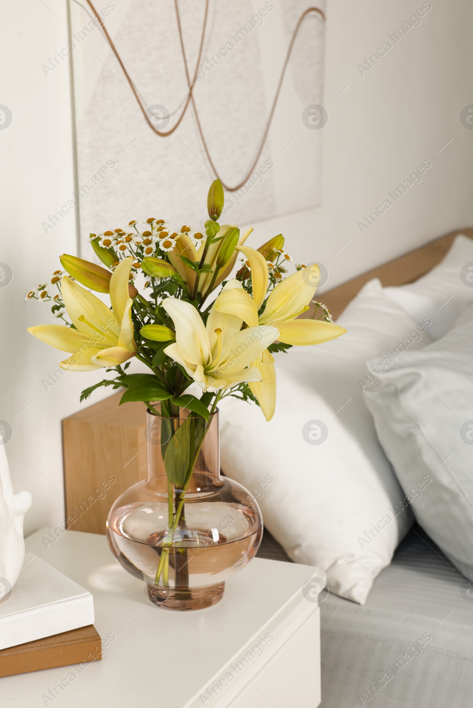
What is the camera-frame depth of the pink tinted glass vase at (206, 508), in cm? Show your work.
Edge pixels: (183, 409), (183, 610)
True size parallel to the image plane ~ 23.5 cm
Size in the image = 610 - 409 = 201 px
Focal length ~ 1570 px
Distance = focal length * true size / size in the image = 1570 * 23.5 / 201 = 183.6 cm
